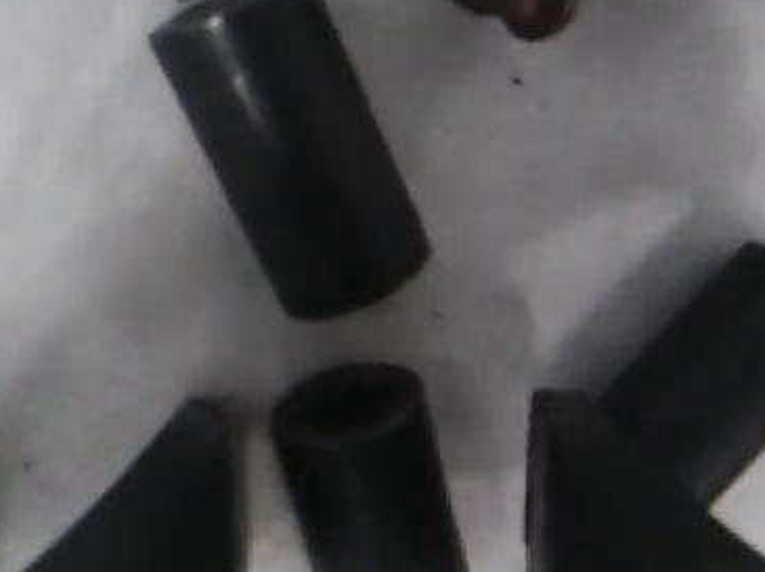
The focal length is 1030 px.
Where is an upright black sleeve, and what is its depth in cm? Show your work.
Pixel: (376, 529)
Edge pixels: (306, 548), (451, 513)
Span in pixels = √((451 − 306)² + (548 − 513)²) = 149 px
Real span ≈ 1.8 cm
Distance from the camera = focal length × real span / span in pixels = 1030 × 1.8 / 149 = 12.4 cm
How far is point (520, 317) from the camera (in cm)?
13.4
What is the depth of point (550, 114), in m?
0.13
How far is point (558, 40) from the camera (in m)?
0.12
